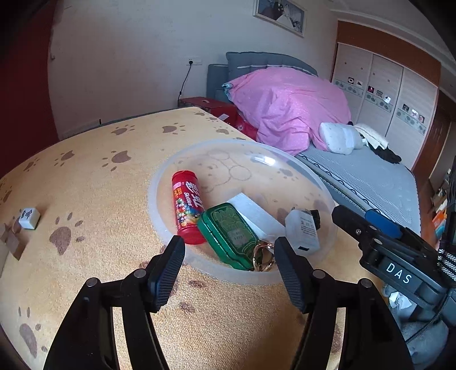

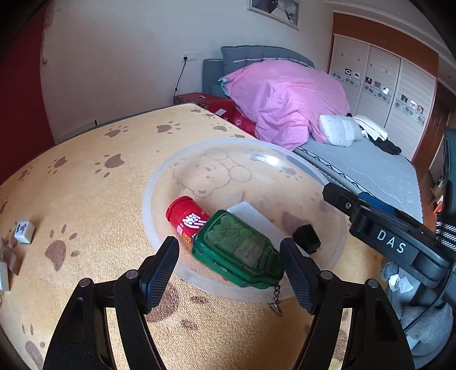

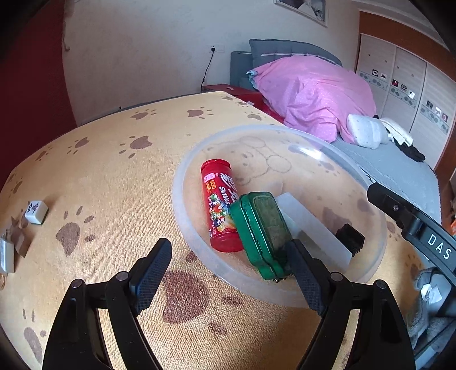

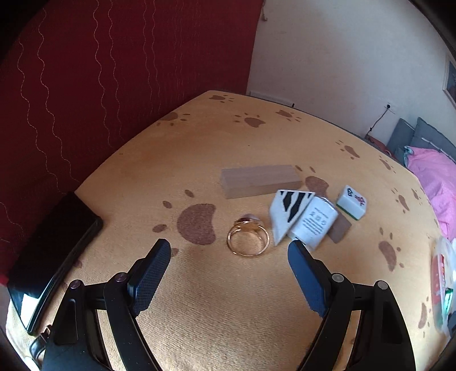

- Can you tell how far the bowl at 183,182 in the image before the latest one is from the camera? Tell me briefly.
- Approximately 14.8 cm.
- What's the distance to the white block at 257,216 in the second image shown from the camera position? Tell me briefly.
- 17.2 cm, roughly.
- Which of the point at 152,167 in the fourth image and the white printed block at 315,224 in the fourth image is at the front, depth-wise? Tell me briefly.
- Closer: the white printed block at 315,224 in the fourth image
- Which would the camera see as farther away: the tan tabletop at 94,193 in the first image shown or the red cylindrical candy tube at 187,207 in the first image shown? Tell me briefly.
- The tan tabletop lies farther out.
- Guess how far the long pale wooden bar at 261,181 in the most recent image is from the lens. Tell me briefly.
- Estimated at 17.8 cm.
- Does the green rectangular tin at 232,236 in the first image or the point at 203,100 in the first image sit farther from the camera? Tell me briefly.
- The point at 203,100 in the first image, I'd say.
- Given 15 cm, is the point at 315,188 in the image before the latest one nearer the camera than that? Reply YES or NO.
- NO
